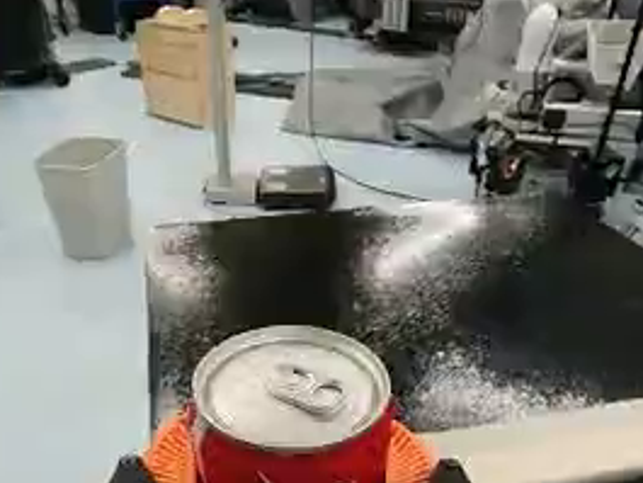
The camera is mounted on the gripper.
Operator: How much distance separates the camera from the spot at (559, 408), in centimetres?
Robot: 37.2 cm
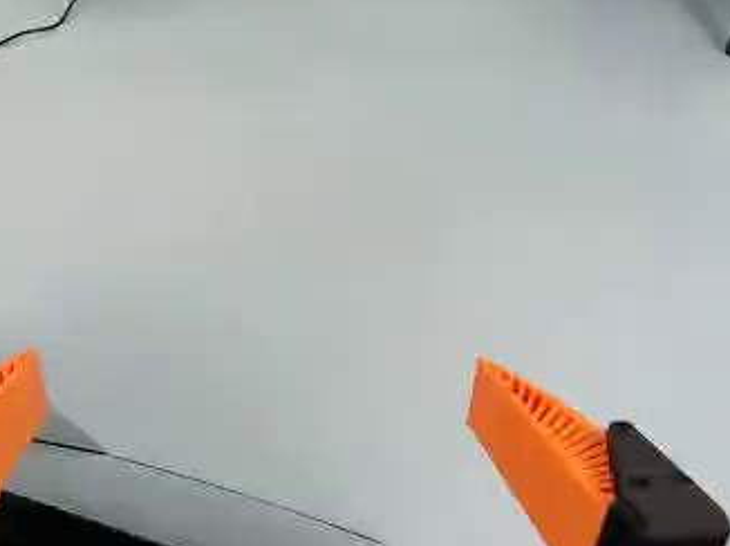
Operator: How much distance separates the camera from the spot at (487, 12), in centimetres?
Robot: 138.8 cm
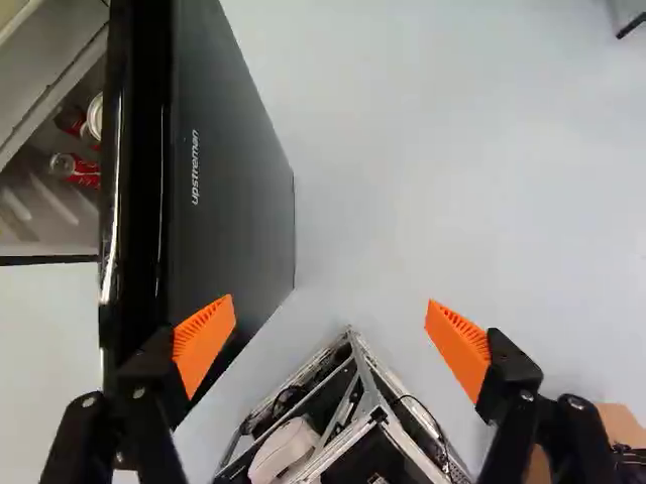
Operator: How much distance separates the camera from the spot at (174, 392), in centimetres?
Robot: 11.2 cm
